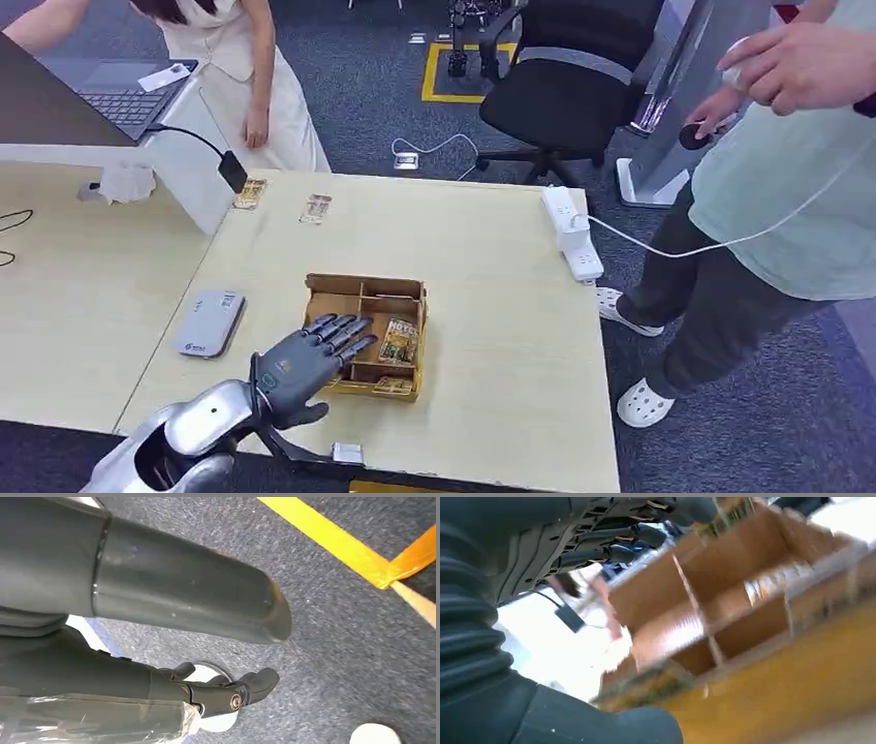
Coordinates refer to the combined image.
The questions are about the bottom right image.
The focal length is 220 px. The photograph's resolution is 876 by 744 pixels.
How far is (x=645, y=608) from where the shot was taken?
27.0 cm

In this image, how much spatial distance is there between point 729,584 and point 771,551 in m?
0.050

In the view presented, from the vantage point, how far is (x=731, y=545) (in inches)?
8.70

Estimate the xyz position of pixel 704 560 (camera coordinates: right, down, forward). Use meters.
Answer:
(0.042, -0.066, 0.227)

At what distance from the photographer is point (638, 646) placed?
256mm

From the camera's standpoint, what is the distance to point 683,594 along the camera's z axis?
0.861ft

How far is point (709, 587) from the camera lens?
0.238m

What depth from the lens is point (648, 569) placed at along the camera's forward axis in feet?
0.830

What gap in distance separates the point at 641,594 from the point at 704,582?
7.7cm

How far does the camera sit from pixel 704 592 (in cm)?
24.0

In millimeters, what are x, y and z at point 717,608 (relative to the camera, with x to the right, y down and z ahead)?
(56, -17, 227)

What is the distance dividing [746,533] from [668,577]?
0.303 ft

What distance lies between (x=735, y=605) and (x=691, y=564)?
0.202 ft

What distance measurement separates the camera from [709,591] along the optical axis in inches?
9.43
